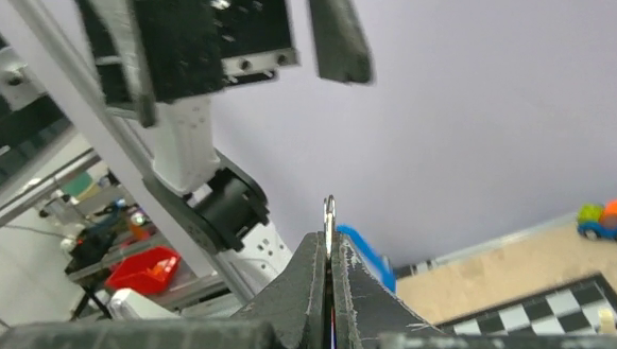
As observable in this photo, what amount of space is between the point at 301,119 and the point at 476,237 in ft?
1.365

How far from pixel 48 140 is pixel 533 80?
10.361ft

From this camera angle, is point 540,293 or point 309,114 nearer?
point 540,293

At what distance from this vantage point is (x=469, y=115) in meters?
0.771

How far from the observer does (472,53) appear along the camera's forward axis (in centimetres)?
72.1

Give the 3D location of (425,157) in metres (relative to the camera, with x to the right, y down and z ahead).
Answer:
(0.210, -0.030, 0.819)

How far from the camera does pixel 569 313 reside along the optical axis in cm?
62.0

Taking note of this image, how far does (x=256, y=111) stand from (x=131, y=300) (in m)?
0.415

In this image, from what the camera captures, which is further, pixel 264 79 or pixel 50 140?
pixel 50 140

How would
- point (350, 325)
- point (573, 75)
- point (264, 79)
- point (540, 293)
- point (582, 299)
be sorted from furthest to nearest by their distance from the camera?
point (573, 75)
point (540, 293)
point (582, 299)
point (264, 79)
point (350, 325)

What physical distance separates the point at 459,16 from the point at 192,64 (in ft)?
1.880

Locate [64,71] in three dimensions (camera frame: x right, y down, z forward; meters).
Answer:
(-0.377, -0.159, 0.735)

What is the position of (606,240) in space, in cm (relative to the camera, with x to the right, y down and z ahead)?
(48.2, 10.6, 71.2)

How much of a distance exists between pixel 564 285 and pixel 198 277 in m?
0.891

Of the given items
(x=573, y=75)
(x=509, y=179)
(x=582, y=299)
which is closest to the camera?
(x=582, y=299)

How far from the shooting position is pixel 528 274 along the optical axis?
0.730 meters

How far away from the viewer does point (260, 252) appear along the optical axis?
0.570 metres

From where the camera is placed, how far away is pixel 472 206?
2.811ft

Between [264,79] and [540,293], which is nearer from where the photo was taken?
[264,79]

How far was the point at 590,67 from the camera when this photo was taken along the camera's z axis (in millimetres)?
709

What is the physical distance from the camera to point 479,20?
27.36 inches

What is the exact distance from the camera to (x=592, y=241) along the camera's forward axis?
72.3 cm

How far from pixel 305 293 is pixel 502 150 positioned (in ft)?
2.573
